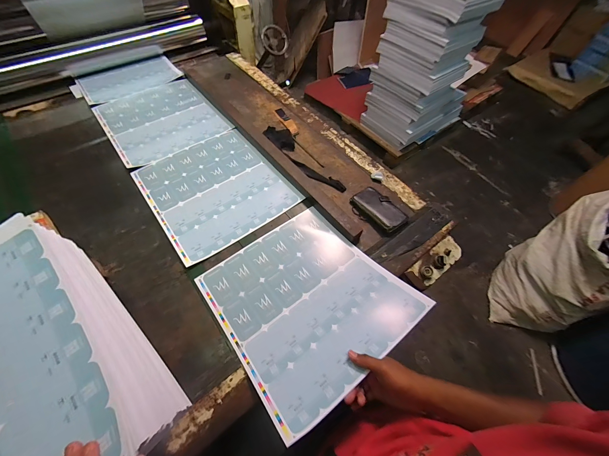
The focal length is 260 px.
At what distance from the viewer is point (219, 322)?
1.825 feet

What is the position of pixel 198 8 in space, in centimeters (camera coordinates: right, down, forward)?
(-48.1, -99.6, 116.3)

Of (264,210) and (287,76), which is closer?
(264,210)

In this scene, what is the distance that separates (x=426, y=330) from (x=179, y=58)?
175.6 cm

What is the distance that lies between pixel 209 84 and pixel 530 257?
163.3 cm

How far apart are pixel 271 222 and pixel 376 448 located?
514 mm

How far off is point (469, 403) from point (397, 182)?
1.894ft

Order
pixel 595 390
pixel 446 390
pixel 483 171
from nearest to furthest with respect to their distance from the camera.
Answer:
pixel 446 390, pixel 595 390, pixel 483 171

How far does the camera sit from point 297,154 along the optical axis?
0.849 m

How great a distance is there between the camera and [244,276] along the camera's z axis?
0.612m

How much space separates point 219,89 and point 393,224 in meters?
0.851

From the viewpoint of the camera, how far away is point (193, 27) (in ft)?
3.801

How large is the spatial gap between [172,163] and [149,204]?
161mm

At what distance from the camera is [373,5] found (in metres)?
2.213

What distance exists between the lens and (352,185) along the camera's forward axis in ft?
2.559

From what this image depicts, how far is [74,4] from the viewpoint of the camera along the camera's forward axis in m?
0.880

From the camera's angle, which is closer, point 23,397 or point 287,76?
point 23,397

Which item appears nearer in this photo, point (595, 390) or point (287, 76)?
point (595, 390)

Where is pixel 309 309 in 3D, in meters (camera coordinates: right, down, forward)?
(0.012, 0.176, 0.555)

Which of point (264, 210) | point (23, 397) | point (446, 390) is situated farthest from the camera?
point (264, 210)

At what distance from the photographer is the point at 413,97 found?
160.0 centimetres

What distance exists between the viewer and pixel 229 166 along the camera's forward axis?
80.2cm

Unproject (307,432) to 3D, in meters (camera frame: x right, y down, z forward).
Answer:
(0.004, 0.315, 0.395)
